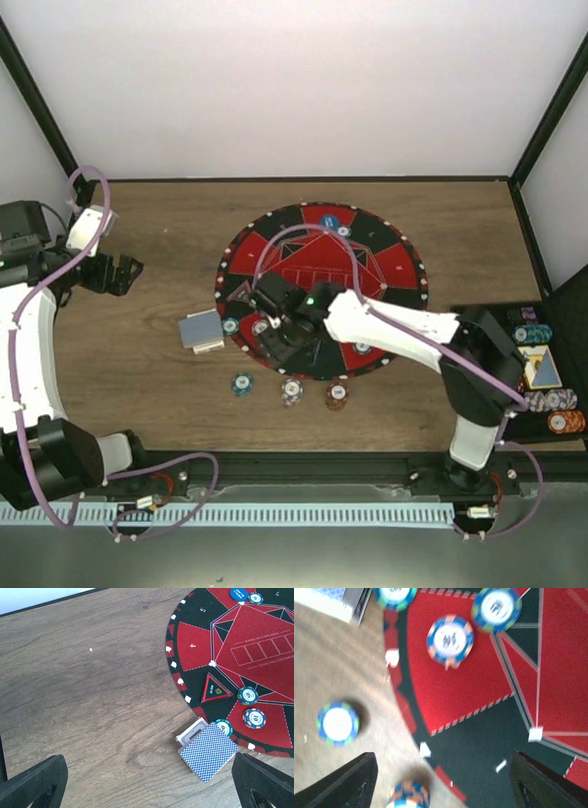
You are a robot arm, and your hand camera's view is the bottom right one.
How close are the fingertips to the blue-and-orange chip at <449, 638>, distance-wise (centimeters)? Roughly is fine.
approx. 11 centimeters
